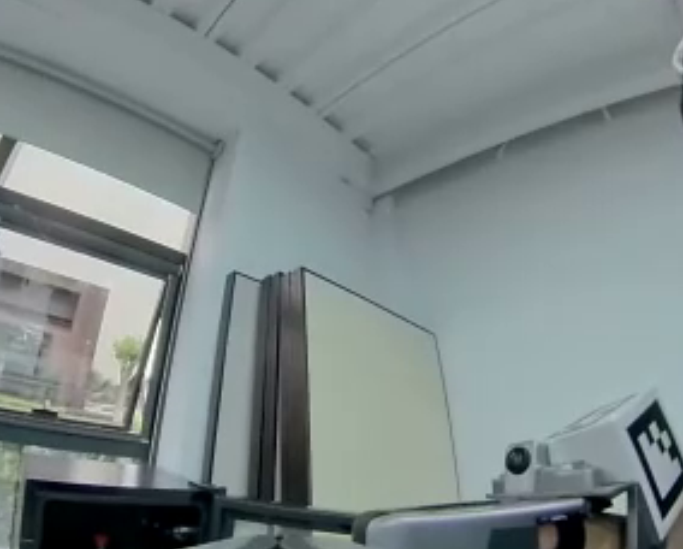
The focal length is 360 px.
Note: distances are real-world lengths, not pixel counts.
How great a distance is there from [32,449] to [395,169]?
2356mm

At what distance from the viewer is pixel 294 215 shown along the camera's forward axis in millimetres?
1862

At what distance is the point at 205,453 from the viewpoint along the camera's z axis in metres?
1.075

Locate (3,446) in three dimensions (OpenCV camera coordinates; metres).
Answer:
(-1.210, 0.556, 0.858)

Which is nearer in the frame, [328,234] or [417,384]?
[417,384]

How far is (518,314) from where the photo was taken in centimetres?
160.9

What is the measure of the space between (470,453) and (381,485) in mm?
593

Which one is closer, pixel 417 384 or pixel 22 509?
pixel 22 509

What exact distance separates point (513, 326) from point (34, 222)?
206.6cm

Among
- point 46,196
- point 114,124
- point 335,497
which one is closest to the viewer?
point 335,497

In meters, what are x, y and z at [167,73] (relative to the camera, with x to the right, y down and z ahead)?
(-0.756, -0.969, 1.536)

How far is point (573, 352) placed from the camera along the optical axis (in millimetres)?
1386

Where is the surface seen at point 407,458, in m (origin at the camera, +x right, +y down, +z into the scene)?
(0.264, 0.666, 1.229)

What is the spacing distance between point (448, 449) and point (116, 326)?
1.561 m

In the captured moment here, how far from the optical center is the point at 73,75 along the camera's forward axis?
4.468 feet

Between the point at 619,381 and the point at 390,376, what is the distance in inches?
35.52

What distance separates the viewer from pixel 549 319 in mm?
1511

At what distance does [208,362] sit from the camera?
1276 mm

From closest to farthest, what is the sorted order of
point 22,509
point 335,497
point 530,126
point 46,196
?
point 22,509 < point 335,497 < point 46,196 < point 530,126

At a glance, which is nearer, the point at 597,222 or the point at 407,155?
the point at 597,222

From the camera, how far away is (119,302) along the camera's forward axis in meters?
1.397

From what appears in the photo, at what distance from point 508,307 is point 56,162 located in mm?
2108

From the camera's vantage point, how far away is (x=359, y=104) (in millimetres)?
2064
